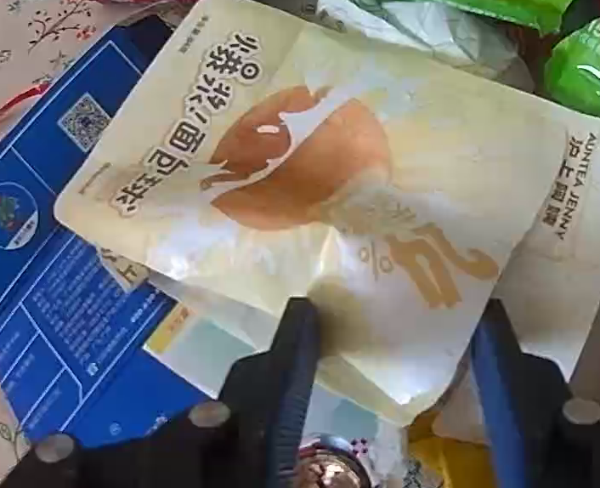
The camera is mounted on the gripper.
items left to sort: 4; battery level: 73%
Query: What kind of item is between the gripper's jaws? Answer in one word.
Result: Wrapper
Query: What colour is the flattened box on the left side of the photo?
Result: The flattened box is blue.
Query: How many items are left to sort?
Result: There are 4 items left to sort.
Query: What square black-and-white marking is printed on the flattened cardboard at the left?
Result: A QR code
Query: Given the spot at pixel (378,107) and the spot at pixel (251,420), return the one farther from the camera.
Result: The spot at pixel (378,107).
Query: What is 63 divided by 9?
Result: It is 7
